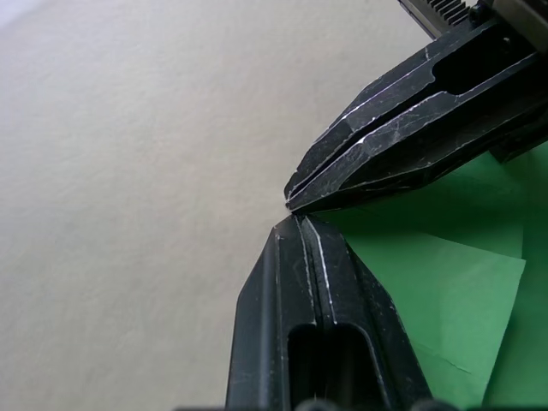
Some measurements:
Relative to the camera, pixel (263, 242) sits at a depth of 0.10 metres.
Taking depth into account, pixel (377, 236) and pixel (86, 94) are 0.11 metres apart.
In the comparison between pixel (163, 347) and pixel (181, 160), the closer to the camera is pixel (163, 347).
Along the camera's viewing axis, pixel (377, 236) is 0.10 metres out.
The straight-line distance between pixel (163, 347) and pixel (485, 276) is 0.09 metres.
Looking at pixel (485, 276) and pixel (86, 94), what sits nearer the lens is pixel (485, 276).
